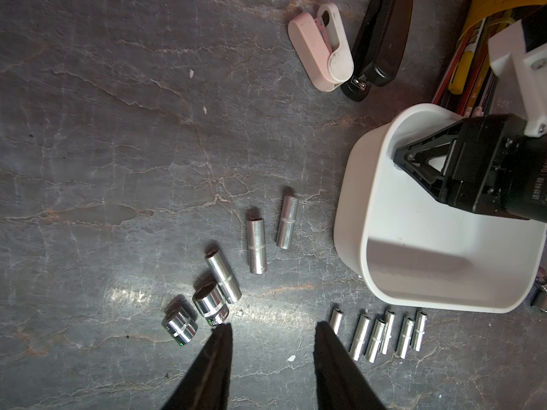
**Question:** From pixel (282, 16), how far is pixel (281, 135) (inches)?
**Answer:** Just about 4 inches.

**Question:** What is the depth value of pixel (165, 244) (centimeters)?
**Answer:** It's about 20 centimeters away.

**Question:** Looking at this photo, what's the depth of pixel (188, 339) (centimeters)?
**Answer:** It's 20 centimeters away.

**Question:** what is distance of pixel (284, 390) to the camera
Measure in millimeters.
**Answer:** 253 millimeters or so.

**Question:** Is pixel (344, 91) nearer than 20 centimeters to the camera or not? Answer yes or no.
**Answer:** No

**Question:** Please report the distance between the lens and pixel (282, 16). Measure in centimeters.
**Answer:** Pixel (282, 16) sits about 21 centimeters away.

